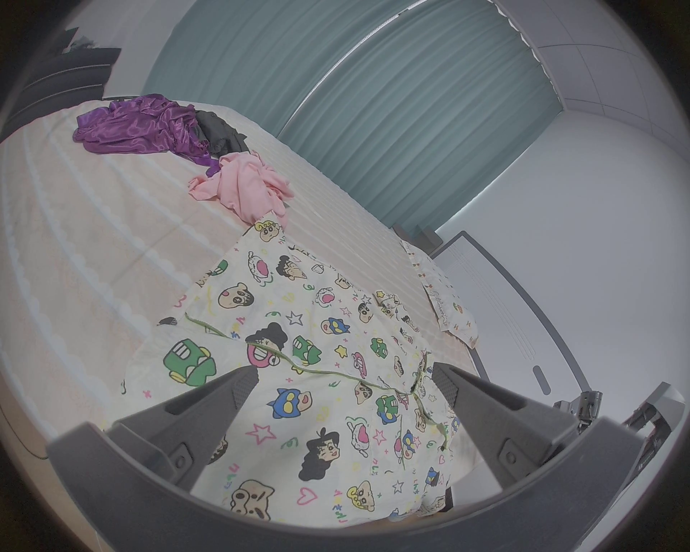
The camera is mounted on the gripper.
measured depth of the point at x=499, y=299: 90.2 centimeters
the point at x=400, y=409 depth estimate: 27.4 centimeters
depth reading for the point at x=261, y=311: 23.6 centimeters
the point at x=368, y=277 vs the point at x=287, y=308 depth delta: 28.1 centimeters
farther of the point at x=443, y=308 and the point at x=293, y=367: the point at x=443, y=308
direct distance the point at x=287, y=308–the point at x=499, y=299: 119.6 centimeters
